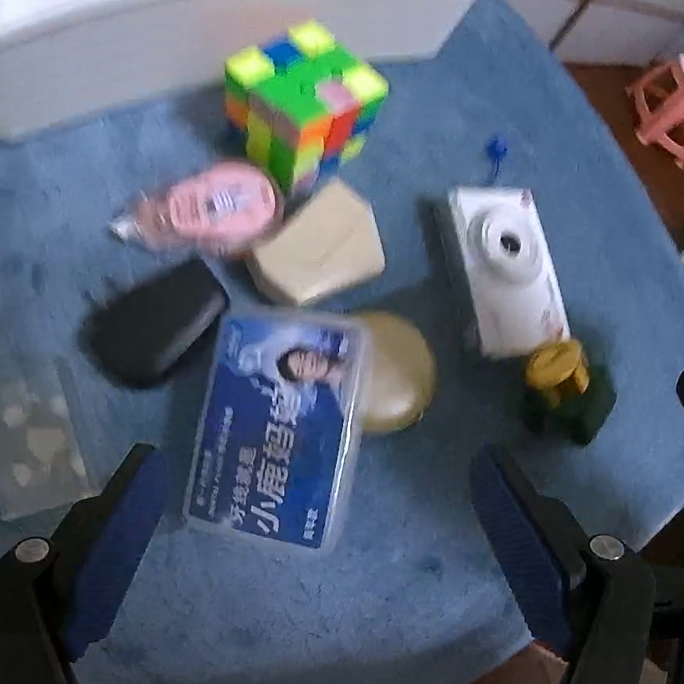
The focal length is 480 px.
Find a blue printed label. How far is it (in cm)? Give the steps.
Location: (278, 428)
Edges: (258, 539), (301, 317)
Size in pixels = sqrt((301 - 258)^2 + (539 - 317)^2) = 226 px
True size ≈ 8.3 cm
Depth = focal length * true size / size in pixels = 480 * 8.3 / 226 = 17.6 cm
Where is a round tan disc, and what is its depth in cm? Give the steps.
Location: (396, 369)
Edges: (387, 313), (404, 428)
Size in pixels = sqrt((404 - 387)^2 + (428 - 313)^2) = 116 px
True size ≈ 5.1 cm
Depth = focal length * true size / size in pixels = 480 * 5.1 / 116 = 21.1 cm
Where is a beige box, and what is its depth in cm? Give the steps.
Location: (321, 247)
Edges: (289, 219), (350, 287)
Size in pixels = sqrt((350 - 289)^2 + (287 - 219)^2) = 91 px
True size ≈ 4.0 cm
Depth = focal length * true size / size in pixels = 480 * 4.0 / 91 = 21.1 cm
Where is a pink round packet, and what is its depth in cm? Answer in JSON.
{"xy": [219, 204], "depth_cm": 21.2}
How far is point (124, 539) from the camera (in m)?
0.085
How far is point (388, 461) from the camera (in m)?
0.211
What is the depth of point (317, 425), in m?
0.166
